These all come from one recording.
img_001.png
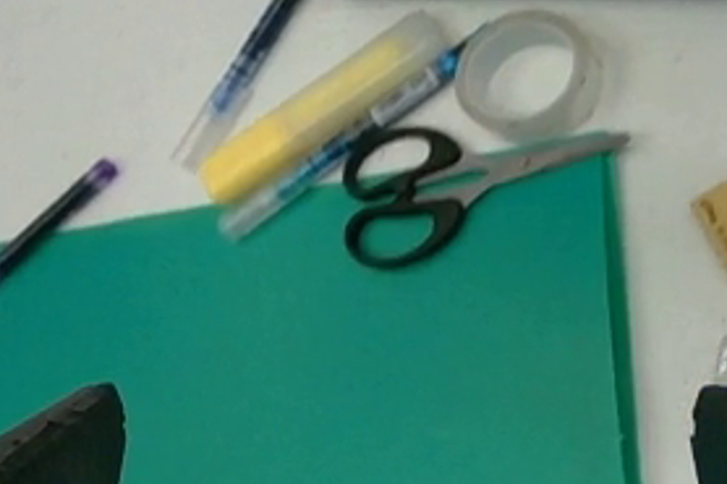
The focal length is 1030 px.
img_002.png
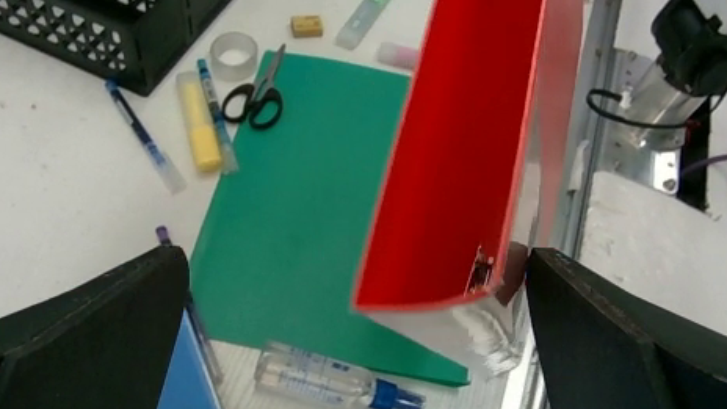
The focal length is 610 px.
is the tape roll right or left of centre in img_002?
left
